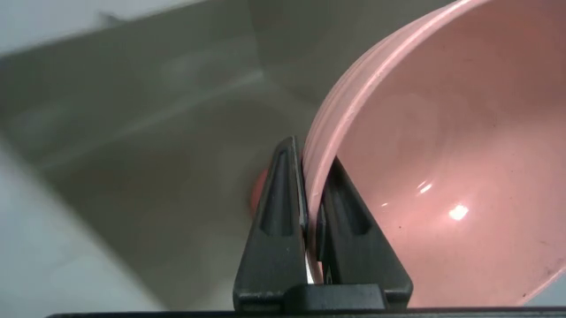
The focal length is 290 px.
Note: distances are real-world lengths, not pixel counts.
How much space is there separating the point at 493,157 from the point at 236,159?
0.33 m

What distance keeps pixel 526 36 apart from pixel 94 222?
0.45 meters

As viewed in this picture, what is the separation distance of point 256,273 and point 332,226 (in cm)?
2.5

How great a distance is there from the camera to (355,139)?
0.14m

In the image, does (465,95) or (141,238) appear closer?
(465,95)

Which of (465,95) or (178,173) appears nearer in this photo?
(465,95)

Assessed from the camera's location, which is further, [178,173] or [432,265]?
[178,173]

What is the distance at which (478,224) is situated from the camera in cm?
15.2

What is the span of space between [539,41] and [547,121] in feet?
0.14

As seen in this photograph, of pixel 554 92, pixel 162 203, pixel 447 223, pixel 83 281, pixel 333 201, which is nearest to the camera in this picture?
pixel 333 201

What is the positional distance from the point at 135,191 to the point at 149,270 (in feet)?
0.45

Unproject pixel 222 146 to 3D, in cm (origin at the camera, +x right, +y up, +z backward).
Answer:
(-9.0, 2.7, -44.7)

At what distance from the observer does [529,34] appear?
0.365 feet

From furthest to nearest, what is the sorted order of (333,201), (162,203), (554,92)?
(162,203) > (554,92) > (333,201)

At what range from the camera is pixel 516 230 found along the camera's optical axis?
5.68 inches

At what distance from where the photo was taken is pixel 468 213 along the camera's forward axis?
0.15 m

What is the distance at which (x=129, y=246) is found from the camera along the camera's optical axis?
346 millimetres

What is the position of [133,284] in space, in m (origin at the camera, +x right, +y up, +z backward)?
(-0.159, -0.132, -0.311)

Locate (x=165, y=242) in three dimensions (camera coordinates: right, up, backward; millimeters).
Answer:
(-139, -96, -349)

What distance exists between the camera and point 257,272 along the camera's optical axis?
0.221 ft

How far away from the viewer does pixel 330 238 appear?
0.08 meters

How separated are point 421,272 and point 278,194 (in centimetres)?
10.4

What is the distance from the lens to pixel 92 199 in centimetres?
40.3
